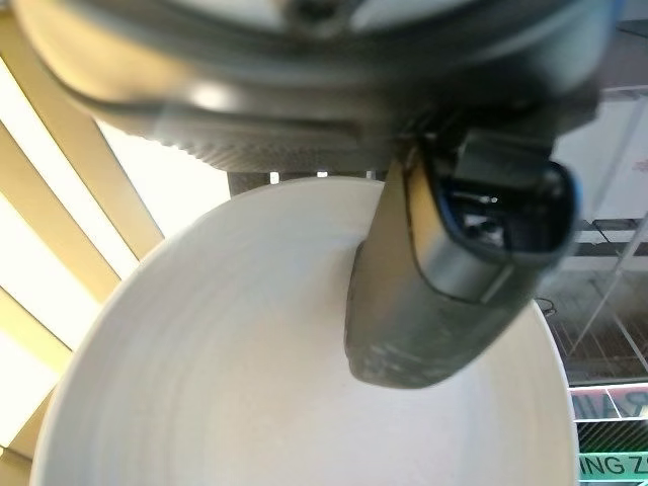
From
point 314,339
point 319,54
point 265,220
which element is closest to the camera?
point 319,54

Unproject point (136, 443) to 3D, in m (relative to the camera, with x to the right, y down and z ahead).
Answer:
(-0.056, 0.052, 0.085)

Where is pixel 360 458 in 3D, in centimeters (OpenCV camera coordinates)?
(0.9, 8.0, 12.2)

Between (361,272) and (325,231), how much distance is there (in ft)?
0.094

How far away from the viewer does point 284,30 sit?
1.61 inches

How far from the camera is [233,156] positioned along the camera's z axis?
6.2 cm

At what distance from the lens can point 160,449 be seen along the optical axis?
97 mm

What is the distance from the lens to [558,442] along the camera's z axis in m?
0.118

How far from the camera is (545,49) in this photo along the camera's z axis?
1.87 inches

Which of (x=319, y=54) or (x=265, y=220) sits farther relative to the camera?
(x=265, y=220)

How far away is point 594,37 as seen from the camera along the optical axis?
6.3 cm

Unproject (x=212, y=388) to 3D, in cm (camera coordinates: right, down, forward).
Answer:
(-4.7, 5.0, 11.6)

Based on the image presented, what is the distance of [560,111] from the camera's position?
0.054 m

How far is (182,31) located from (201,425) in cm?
12.0

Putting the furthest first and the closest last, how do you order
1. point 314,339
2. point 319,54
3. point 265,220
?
point 314,339, point 265,220, point 319,54

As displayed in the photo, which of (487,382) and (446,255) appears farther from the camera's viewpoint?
(487,382)

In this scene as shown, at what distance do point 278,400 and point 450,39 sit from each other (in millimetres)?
121

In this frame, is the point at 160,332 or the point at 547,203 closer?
the point at 547,203

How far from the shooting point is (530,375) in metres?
0.112

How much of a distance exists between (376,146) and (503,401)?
11.5 centimetres

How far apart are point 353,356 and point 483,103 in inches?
2.52

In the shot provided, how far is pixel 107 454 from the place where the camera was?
0.064m

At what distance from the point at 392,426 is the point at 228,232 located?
96mm
